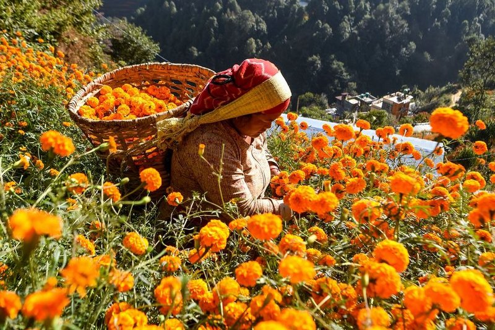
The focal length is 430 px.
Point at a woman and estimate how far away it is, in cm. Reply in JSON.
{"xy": [231, 139], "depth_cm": 159.8}
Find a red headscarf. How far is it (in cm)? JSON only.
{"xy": [235, 86], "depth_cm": 152.3}
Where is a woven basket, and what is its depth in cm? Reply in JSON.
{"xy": [140, 126], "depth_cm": 158.2}
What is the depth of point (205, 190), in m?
1.57
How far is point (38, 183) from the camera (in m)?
1.38
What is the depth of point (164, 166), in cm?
175.9
